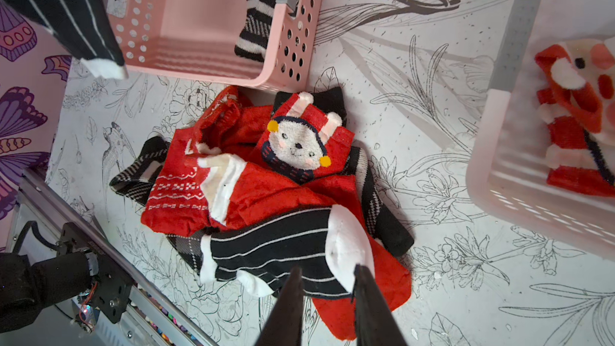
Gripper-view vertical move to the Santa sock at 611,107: up
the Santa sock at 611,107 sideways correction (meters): 0.188 to the right
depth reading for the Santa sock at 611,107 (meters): 0.167
